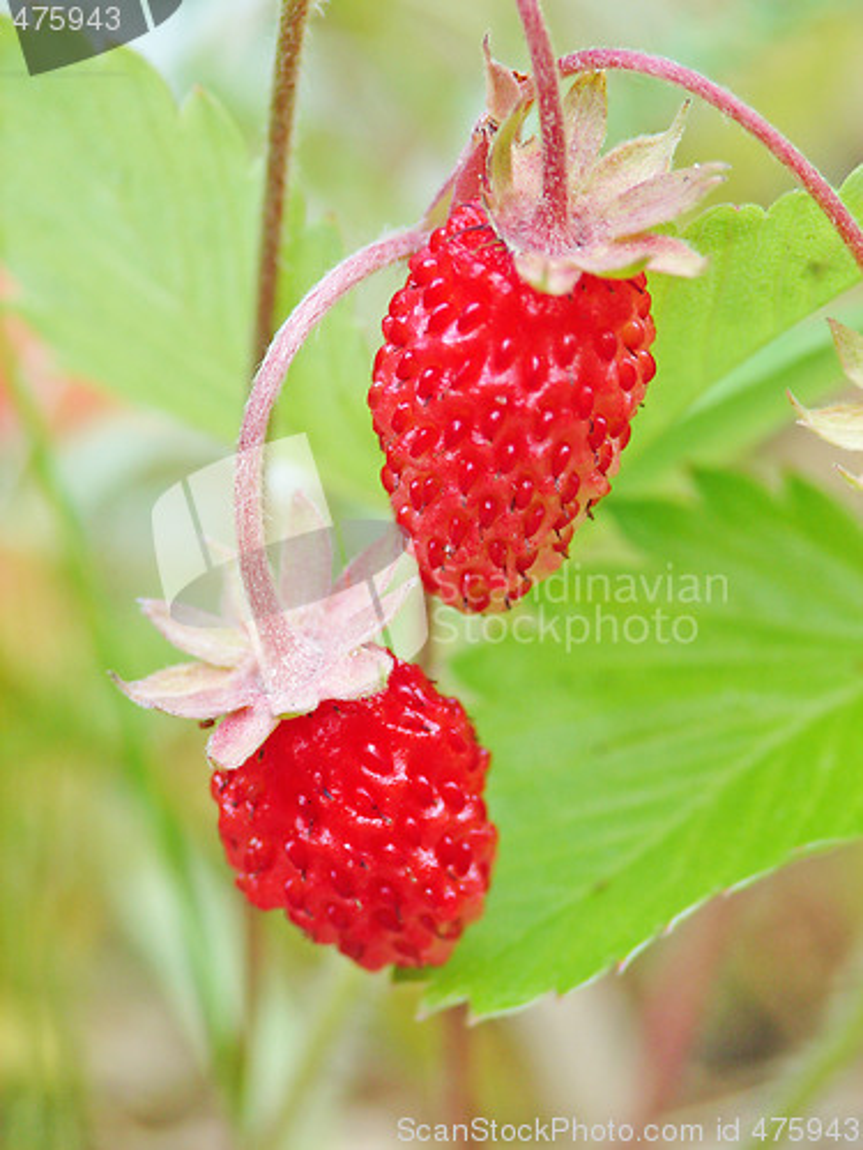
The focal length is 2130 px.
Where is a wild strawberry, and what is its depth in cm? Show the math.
Location: (525, 348)
Edge pixels: (447, 601), (599, 77)
Size in pixels = sqrt((599 - 447)**2 + (601 - 77)**2) = 546 px
Actual size ~ 1.9 cm
Depth = focal length * actual size / size in pixels = 2130 * 1.9 / 546 = 7.4 cm
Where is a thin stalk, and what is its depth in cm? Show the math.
Location: (258, 438)
Edge pixels: (272, 686), (355, 254)
Size in pixels = sqrt((355 - 272)**2 + (686 - 254)**2) = 440 px
Actual size ~ 1.6 cm
Depth = focal length * actual size / size in pixels = 2130 * 1.6 / 440 = 7.7 cm
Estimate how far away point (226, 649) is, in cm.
7.9
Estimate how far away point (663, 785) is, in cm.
9.8
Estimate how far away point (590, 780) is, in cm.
9.8
